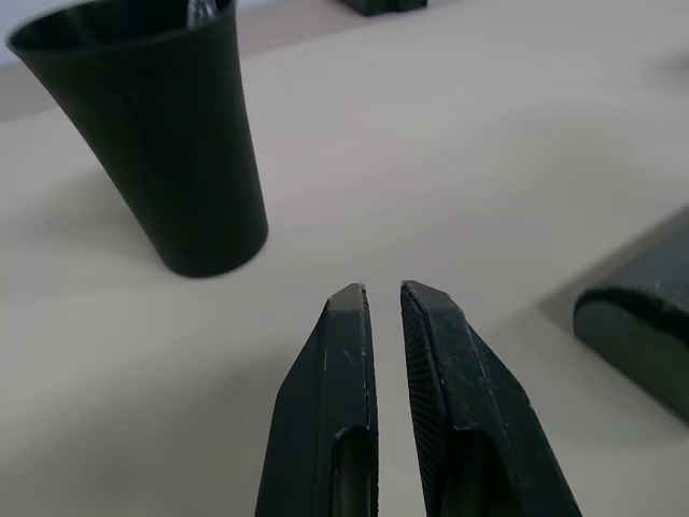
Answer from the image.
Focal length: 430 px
Please report the distance between the lens and pixel [599, 353]. [meters] A rough figure will do. Roughly 0.17 metres.
Would pixel [489, 374] be more than 0.1 metres from the camera in this shot? nope
What's the distance from my viewpoint to pixel [123, 21] (meters)? A rough figure will do. About 0.19 metres.
Check which of pixel [586, 274] and pixel [98, 143] is farther from the camera. Pixel [586, 274] is the farther one.
0.21 metres — is pixel [660, 409] closer than that to the camera? yep
